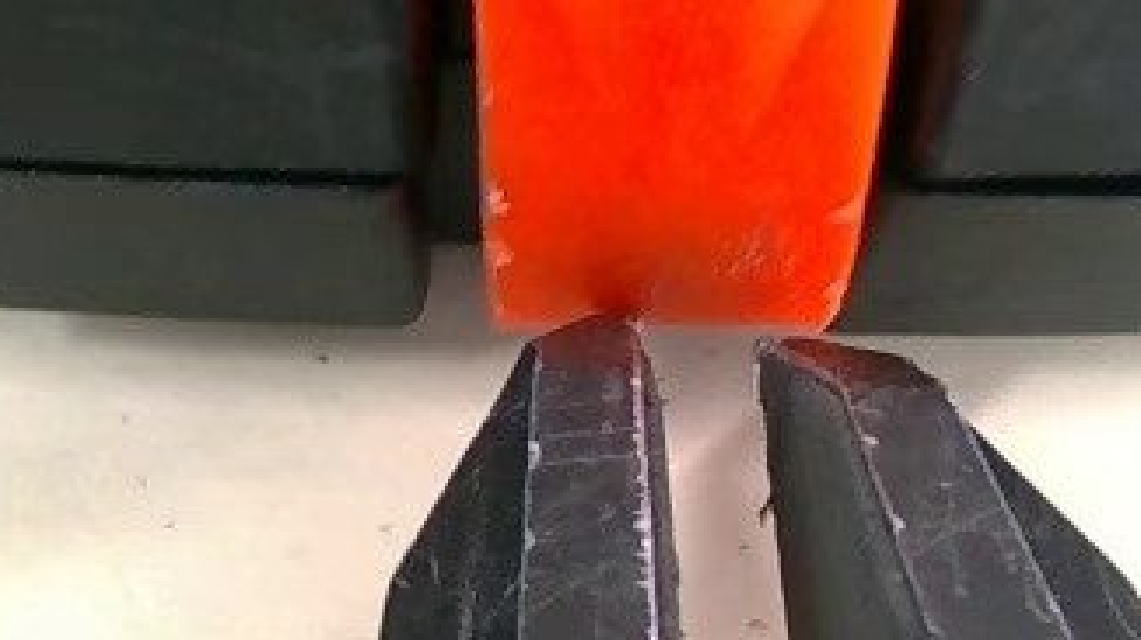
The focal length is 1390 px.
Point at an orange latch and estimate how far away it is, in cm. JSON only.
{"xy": [677, 75], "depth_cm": 8.2}
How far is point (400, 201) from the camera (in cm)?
9.6
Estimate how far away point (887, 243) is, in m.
0.10
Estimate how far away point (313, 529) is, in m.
0.11
